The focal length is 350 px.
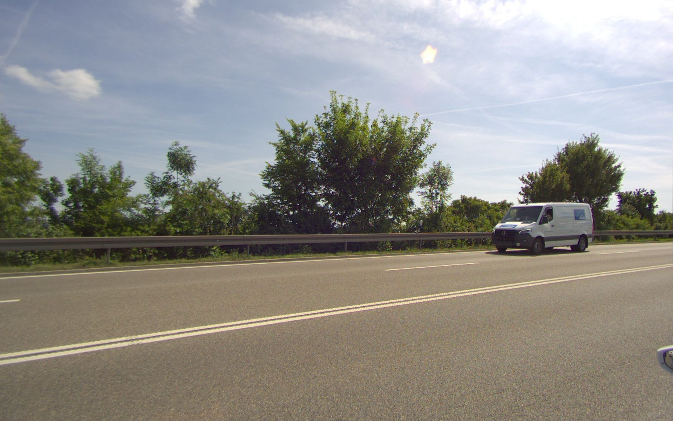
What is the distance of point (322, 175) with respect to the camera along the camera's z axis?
54.7ft

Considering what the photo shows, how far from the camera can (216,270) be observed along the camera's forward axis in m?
9.09

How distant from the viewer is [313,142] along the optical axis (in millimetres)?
17241

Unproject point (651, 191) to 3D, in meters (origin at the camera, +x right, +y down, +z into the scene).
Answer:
(30.51, -2.03, 33.76)

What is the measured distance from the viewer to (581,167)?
26745 mm

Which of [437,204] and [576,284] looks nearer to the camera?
[576,284]

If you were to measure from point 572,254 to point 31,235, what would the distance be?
64.4 ft

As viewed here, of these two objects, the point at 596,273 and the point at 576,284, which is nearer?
the point at 576,284

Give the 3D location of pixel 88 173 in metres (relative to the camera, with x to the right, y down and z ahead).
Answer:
(-9.19, -1.41, 12.65)

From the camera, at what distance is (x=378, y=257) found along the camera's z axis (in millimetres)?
12771

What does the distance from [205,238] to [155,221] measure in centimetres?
291

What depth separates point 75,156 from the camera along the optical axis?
484 inches

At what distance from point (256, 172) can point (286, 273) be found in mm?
10260

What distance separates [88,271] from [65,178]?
19.8ft

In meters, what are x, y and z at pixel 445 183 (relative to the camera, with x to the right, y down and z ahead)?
(6.31, -1.67, 20.42)

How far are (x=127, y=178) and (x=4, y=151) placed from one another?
156 inches

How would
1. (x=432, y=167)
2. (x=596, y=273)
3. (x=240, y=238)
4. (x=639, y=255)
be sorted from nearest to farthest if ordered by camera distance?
(x=596, y=273)
(x=240, y=238)
(x=639, y=255)
(x=432, y=167)

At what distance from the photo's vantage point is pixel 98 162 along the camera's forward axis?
12.7 m

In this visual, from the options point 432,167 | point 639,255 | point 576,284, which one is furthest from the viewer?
point 432,167

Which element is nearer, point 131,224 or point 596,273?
point 596,273

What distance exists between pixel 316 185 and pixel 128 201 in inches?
360

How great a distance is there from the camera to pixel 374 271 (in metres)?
9.30

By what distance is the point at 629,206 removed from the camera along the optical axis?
32980mm
